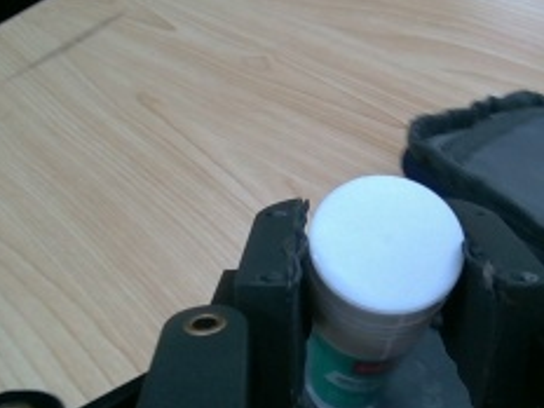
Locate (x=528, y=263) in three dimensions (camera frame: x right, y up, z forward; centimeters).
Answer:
(4.0, -0.9, 7.5)

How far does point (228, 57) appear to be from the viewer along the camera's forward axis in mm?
303

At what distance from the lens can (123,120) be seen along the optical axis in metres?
0.286

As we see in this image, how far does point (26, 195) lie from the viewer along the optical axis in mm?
264

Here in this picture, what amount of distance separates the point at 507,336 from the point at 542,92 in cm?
20.1

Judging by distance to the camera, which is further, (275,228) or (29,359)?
(29,359)

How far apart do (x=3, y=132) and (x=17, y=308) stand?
12.4 cm

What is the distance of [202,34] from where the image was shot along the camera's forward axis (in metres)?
0.324

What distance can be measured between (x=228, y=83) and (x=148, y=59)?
62mm

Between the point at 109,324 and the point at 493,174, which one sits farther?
the point at 109,324

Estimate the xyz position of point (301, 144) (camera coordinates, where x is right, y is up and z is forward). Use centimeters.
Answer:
(1.5, 2.8, 24.5)

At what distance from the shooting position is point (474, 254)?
0.269 feet

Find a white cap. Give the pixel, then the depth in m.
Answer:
[383, 245], 0.087 m

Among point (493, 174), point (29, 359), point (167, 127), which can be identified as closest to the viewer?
point (493, 174)

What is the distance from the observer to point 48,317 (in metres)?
0.214

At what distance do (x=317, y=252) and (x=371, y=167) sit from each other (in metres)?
0.146

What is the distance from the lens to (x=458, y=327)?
0.085 meters

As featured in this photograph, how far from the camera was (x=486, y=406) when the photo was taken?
0.244 ft
